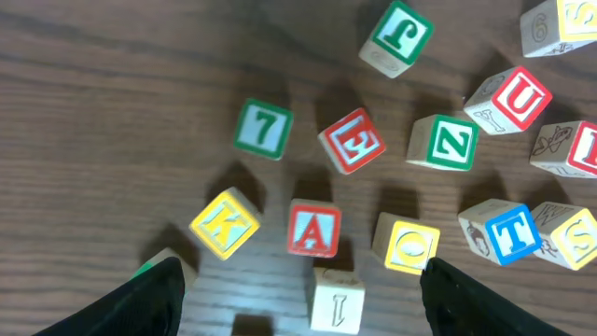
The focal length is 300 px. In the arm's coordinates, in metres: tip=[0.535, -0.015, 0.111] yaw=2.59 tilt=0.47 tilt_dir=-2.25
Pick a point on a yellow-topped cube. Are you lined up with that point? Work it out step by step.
Yellow-topped cube: at (405, 241)
Spot straight below the gripper: (289, 226)
Offset right in the image ≈ 0.070 m
Offset up in the image ≈ -0.009 m
Image right, in the arm's axes = (cos(yaw), sin(yaw)) = (cos(2.59), sin(2.59)) = (-0.852, 0.524)
Image up, in the arm's axes = (-sin(yaw), cos(yaw)) = (-0.524, -0.852)
Move = offset right × image right + offset up × image up = 0.070 × (-0.852, 0.524) + (-0.009) × (-0.524, -0.852) = (-0.055, 0.044) m
Target = tip + move = (0.535, -0.015) + (-0.055, 0.044) = (0.480, 0.029) m
Distance to move = √((-0.055)² + 0.044²) = 0.070 m
Lined up (within 0.02 m)? 0.070 ≥ 0.02, so no
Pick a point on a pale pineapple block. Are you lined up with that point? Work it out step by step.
Pale pineapple block: at (337, 295)
Spot straight below the gripper: (289, 226)
Offset right in the image ≈ 0.029 m
Offset up in the image ≈ -0.042 m
Image right, in the arm's axes = (cos(yaw), sin(yaw)) = (cos(2.59), sin(2.59)) = (-0.852, 0.524)
Image up, in the arm's axes = (-sin(yaw), cos(yaw)) = (-0.524, -0.852)
Move = offset right × image right + offset up × image up = 0.029 × (-0.852, 0.524) + (-0.042) × (-0.524, -0.852) = (-0.003, 0.051) m
Target = tip + move = (0.535, -0.015) + (-0.003, 0.051) = (0.532, 0.036) m
Distance to move = √((-0.003)² + 0.051²) = 0.051 m
Lined up (within 0.02 m)? 0.051 ≥ 0.02, so no
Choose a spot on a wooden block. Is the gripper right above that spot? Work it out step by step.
Wooden block: at (508, 102)
Spot straight below the gripper: (289, 226)
Offset right in the image ≈ 0.134 m
Offset up in the image ≈ 0.076 m
Image right, in the arm's axes = (cos(yaw), sin(yaw)) = (cos(2.59), sin(2.59)) = (-0.852, 0.524)
Image up, in the arm's axes = (-sin(yaw), cos(yaw)) = (-0.524, -0.852)
Move = offset right × image right + offset up × image up = 0.134 × (-0.852, 0.524) + 0.076 × (-0.524, -0.852) = (-0.154, 0.005) m
Target = tip + move = (0.535, -0.015) + (-0.154, 0.005) = (0.381, -0.010) m
Distance to move = √((-0.154)² + 0.005²) = 0.154 m
Lined up (within 0.02 m)? 0.154 ≥ 0.02, so no
